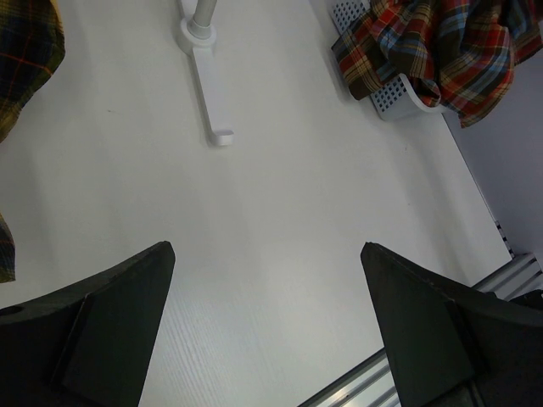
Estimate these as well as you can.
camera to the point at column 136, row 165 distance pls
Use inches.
16.3in.

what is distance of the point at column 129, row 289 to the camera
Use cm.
10.3cm.

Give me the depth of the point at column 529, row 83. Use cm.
68.4cm.

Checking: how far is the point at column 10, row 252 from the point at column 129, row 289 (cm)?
22.0cm.

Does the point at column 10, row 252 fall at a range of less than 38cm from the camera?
Yes.

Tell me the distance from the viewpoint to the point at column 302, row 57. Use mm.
613mm.

